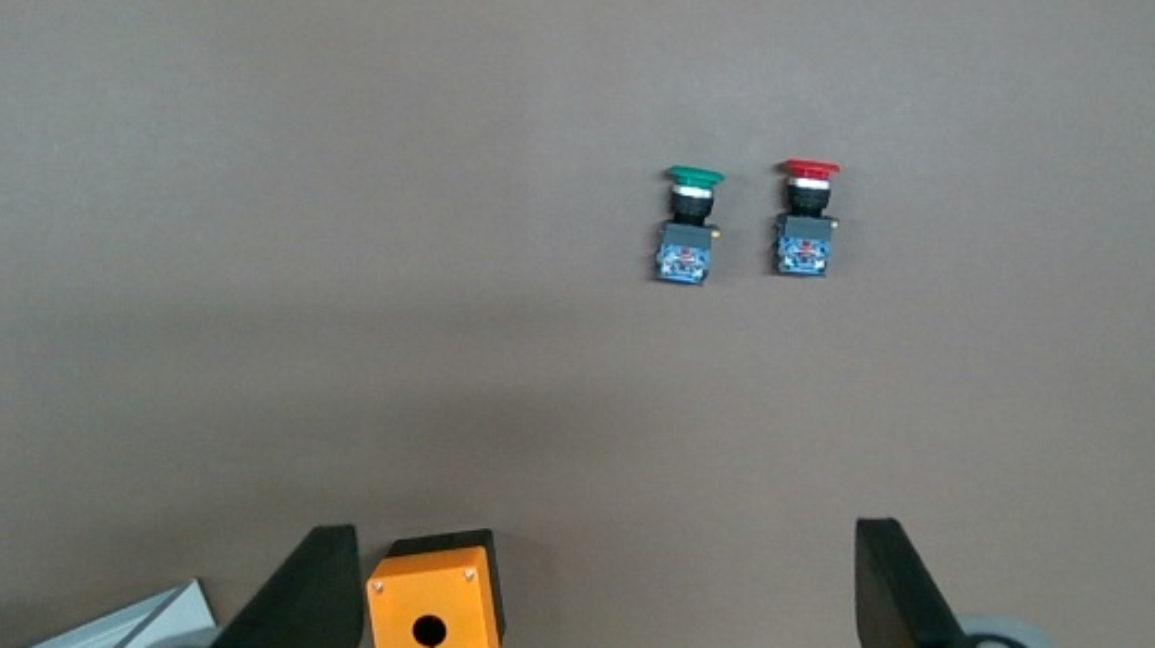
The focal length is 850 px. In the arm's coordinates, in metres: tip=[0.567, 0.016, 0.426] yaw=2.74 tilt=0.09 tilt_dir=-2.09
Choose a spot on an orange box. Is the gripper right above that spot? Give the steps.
Orange box: pixel (433, 590)
Going straight down, the gripper lands at: (637, 298)
Error right in the image ≈ -0.135 m
Error up in the image ≈ -0.183 m
Image right, in the arm's axes = (cos(yaw), sin(yaw)) = (cos(2.74), sin(2.74)) = (-0.920, 0.391)
Image up, in the arm's axes = (-sin(yaw), cos(yaw)) = (-0.391, -0.920)
Move = error right × image right + error up × image up = -0.135 × (-0.920, 0.391) + (-0.183) × (-0.391, -0.920) = (0.196, 0.116) m
Target = tip + move = (0.567, 0.016) + (0.196, 0.116) = (0.763, 0.132) m
Length of the move = √(0.196² + 0.116²) = 0.228 m
Lined up (within 0.02 m)? 0.228 ≥ 0.02, so no
